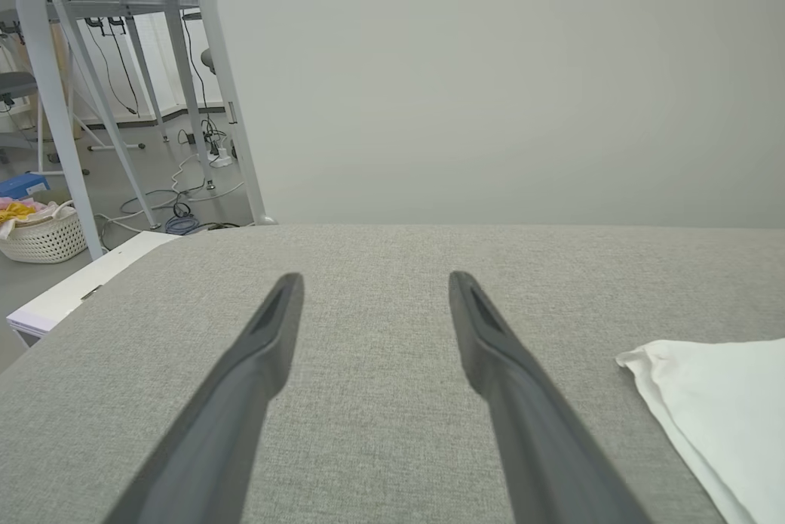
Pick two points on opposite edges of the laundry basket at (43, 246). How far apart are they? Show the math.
True size ≈ 12.4 cm
Endpoints: (33, 224), (51, 263)
Apparent size = √((51 - 33)² + (263 - 224)²) = 43 px
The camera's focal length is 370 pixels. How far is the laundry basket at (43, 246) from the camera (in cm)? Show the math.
Distance = focal length · true size / apparent size = 370 · 12.4 / 43 = 106.7 cm
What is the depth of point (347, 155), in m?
0.62
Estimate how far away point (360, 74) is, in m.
0.55
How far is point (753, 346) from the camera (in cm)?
21.7
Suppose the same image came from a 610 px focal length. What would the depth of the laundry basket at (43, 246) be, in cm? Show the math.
Distance = focal length · true size / apparent size = 610 · 12.4 / 43 = 175.9 cm
